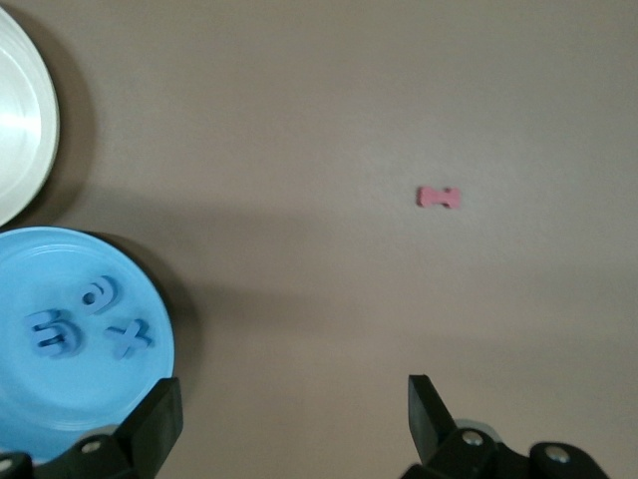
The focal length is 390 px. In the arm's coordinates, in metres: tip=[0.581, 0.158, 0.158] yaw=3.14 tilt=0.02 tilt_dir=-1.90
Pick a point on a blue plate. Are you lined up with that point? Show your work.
Blue plate: at (70, 418)
Where the gripper would land: (305, 294)
Error right in the picture ≈ -0.197 m
Error up in the picture ≈ -0.098 m
Picture right, in the arm's axes = (cos(yaw), sin(yaw)) = (cos(3.14), sin(3.14)) = (-1.000, 0.002)
Picture up, in the arm's axes = (-sin(yaw), cos(yaw)) = (-0.002, -1.000)
Move = error right · picture right + error up · picture up = -0.197 · (-1.000, 0.002) + (-0.098) · (-0.002, -1.000) = (0.197, 0.098) m
Goal = tip + move = (0.581, 0.158) + (0.197, 0.098) = (0.778, 0.256) m
Distance to move = √(0.197² + 0.098²) = 0.220 m
Lined up (within 0.02 m)? 0.220 ≥ 0.02, so no
